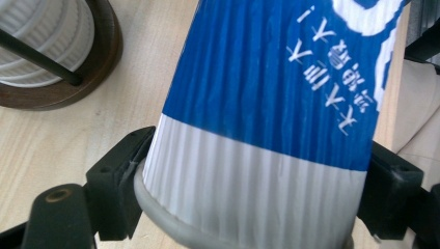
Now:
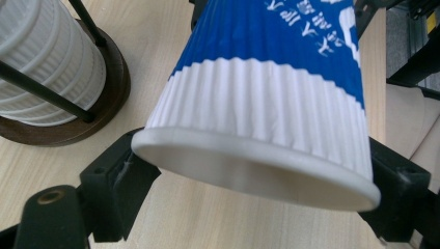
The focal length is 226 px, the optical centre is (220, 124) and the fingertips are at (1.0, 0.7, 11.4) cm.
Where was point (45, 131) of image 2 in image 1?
[26, 93]
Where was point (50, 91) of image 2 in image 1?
[26, 46]
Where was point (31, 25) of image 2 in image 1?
out of view
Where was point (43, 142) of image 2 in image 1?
[25, 105]
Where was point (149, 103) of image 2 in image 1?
[145, 66]
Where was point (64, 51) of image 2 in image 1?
out of view
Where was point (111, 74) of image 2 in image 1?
[100, 30]
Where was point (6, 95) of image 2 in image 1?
out of view
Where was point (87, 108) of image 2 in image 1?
[74, 69]
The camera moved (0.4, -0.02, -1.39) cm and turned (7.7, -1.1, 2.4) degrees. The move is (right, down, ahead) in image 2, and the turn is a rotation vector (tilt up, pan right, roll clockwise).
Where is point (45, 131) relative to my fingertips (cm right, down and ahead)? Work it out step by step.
Same point in image 1: (26, 93)
Lens distortion: small
Without the rotation = (26, 93) rotated by (-7.7, 1.1, -2.4) degrees = (34, 132)
Parallax in x = 34 − 45 = -11 px
Pixels from centre = 34 − 220 = -186 px
Depth = (focal length × move right − pixels from centre × move ahead) ÷ parallax = (226 × 0.4 − (-186) × (-1.39)) ÷ (-11) = (90.4 − 258.54) ÷ (-11) = -168.14 ÷ (-11) = 15.3 cm
Right of the camera ≈ -12.0 cm
Down from the camera ≈ 0.5 cm
From the fingertips = (right, down, depth) − fingertips = (-12.0, 0.5, 15.3) − (1.0, 0.7, 11.4) = (-13.0, -0.2, 3.9) cm
Is that point where the fingertips would close? no
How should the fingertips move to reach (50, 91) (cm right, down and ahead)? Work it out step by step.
Same point in image 1: (26, 46)
Lens distortion: small
Without the rotation = (26, 46) rotated by (-7.7, 1.1, -2.4) degrees = (37, 87)
Parallax in x = 37 − 50 = -13 px
Pixels from centre = 37 − 220 = -183 px
Depth = (focal length × move right − pixels from centre × move ahead) ÷ parallax = (226 × 0.4 − (-183) × (-1.39)) ÷ (-13) = (90.4 − 254.37) ÷ (-13) = -163.97 ÷ (-13) = 12.6 cm
Right of the camera = (x − centre x) × depth ÷ focal length = (50 − 220) × 12.6 ÷ 226 = -9.5 cm
Down from the camera = (y − centre y) × depth ÷ focal length = (91 − 124) × 12.6 ÷ 226 = -1.8 cm
From the fingertips = (right, down, depth) − fingertips = (-9.5, -1.8, 12.6) − (1.0, 0.7, 11.4) = (-10.5, -2.5, 1.2) cm
Is that point where the fingertips would close? no
